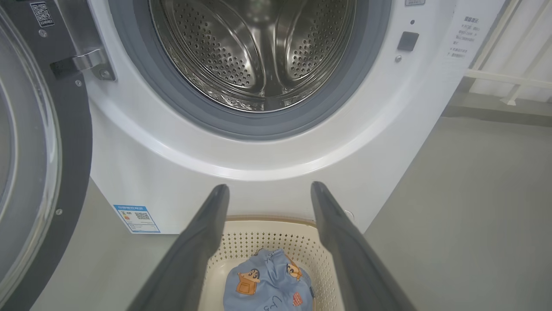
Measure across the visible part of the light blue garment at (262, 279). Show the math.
Real span ~ 15.8 cm
Endpoints: (226, 279), (310, 279)
Span in the image = 310 - 226 = 84 px
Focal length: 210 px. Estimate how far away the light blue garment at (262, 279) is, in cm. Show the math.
Distance from the camera = focal length * real span / span in the image = 210 * 15.8 / 84 = 39.5 cm
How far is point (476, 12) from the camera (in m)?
0.234
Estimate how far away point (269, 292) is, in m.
0.360
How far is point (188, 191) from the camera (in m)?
0.408
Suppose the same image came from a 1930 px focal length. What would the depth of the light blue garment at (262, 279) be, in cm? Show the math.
Distance from the camera = focal length * real span / span in the image = 1930 * 15.8 / 84 = 363.0 cm
